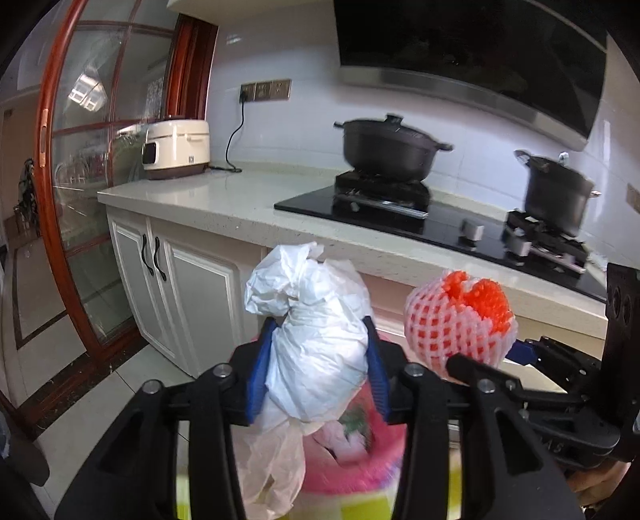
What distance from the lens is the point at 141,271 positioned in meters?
0.644

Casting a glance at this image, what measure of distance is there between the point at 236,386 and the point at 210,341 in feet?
2.085

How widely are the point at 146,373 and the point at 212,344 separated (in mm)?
627

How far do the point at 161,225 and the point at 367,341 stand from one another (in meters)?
0.587

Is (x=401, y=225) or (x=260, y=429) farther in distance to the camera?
(x=401, y=225)

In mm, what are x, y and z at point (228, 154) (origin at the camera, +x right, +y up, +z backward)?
(-422, 507, -1013)

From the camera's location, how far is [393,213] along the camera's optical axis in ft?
1.502

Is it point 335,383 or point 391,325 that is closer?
point 335,383

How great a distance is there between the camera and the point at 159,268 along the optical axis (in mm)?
581

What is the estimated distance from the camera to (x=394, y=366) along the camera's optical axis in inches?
3.25

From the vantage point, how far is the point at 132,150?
809mm

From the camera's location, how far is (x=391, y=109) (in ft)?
2.341

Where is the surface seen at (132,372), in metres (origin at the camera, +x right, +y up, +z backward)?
(-0.887, -0.518, -0.835)

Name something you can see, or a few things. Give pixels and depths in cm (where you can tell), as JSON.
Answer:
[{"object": "black hob", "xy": [440, 224], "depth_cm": 43.4}, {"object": "white cabinet doors", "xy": [180, 288], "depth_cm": 57.6}, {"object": "red-framed glass door", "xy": [80, 180]}, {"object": "cream rice cooker", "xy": [176, 148], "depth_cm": 70.9}, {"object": "crumpled white plastic bag", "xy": [316, 340], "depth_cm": 9.4}, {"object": "pale worktop", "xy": [240, 200], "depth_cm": 47.3}]

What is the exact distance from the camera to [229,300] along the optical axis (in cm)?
50.3

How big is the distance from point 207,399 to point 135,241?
0.755m

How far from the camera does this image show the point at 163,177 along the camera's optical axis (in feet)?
2.390

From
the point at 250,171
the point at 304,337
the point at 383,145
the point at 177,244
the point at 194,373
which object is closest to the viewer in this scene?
the point at 304,337
